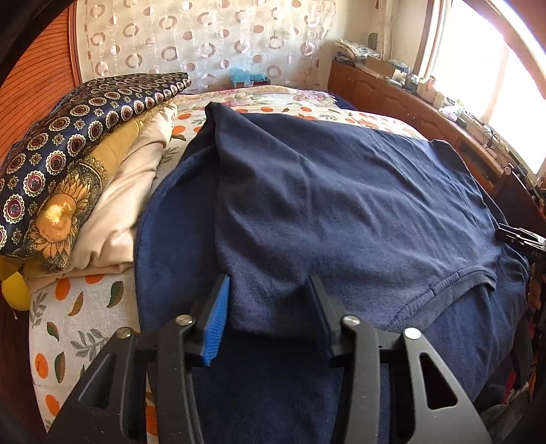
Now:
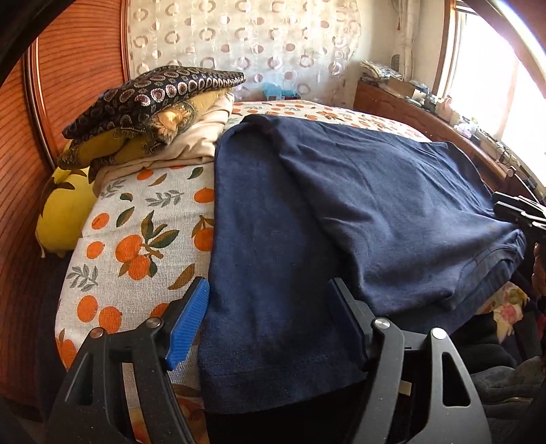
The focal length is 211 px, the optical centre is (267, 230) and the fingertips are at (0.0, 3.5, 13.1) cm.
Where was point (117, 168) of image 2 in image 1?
[34, 278]
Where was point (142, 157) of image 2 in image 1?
[48, 273]
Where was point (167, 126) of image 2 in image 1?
[52, 239]
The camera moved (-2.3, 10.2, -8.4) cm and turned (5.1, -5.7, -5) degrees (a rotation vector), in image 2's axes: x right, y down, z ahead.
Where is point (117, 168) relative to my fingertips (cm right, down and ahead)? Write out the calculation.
Same point in image 1: (34, 278)
Lens distortion: too large to triangulate
Depth: about 18.6 cm
Right of the camera: about -16.8 cm
Down from the camera: about -7.0 cm
From the fingertips = (right, down, depth) - fingertips = (-16.8, -7.0, 18.6) - (0.0, 3.5, 13.1) = (-16.8, -10.5, 5.5) cm
Between the fingers? no
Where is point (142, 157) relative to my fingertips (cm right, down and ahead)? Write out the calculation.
Same point in image 1: (48, 273)
Lens distortion: too large to triangulate
Depth: about 18.6 cm
Right of the camera: about -13.3 cm
Down from the camera: about -7.7 cm
From the fingertips = (right, down, depth) - fingertips = (-13.3, -7.7, 18.6) - (0.0, 3.5, 13.1) = (-13.3, -11.2, 5.5) cm
Between the fingers? no
